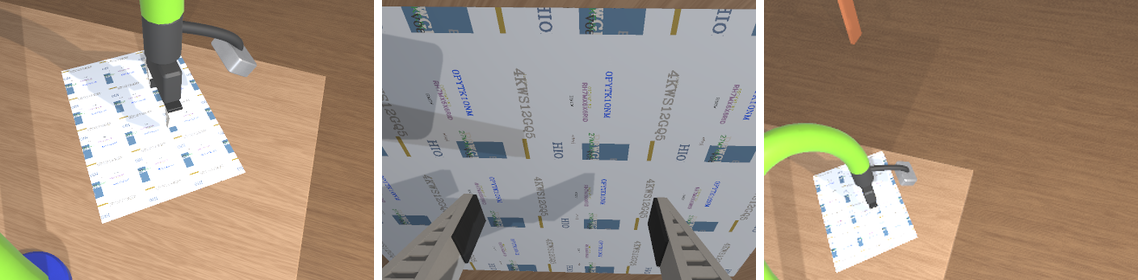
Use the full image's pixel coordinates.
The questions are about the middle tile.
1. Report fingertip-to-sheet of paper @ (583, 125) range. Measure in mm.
40 mm
